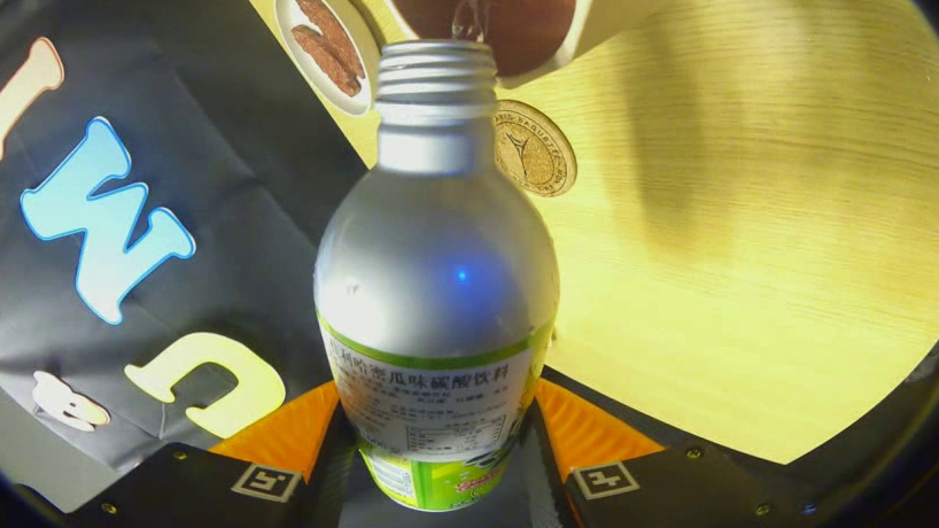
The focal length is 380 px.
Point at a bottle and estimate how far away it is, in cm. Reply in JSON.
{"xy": [435, 259], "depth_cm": 7.5}
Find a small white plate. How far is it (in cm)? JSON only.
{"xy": [354, 105], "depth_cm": 44.8}
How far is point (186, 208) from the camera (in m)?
0.576
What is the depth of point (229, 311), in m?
0.626
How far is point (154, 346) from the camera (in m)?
0.564
